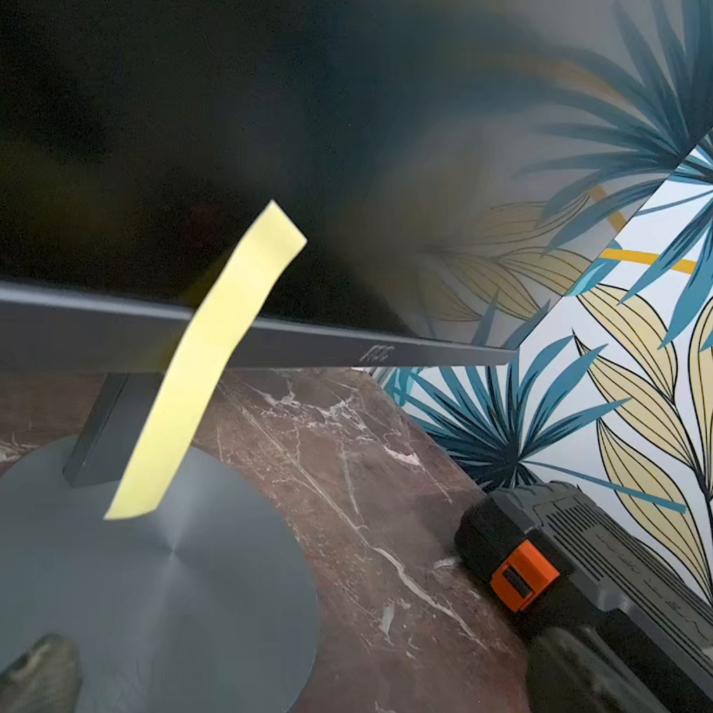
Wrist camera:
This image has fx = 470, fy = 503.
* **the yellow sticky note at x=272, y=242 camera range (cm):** 10.7
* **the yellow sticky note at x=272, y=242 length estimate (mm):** 75
